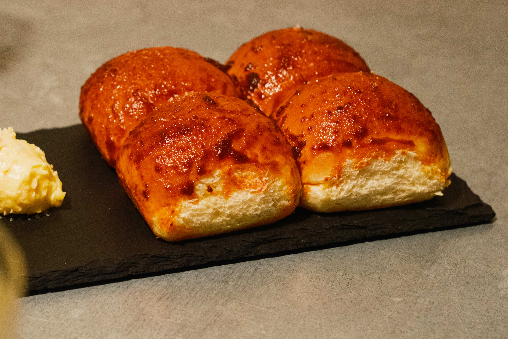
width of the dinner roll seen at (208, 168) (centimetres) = 7.1
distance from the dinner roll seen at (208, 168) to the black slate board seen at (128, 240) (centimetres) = 4.3
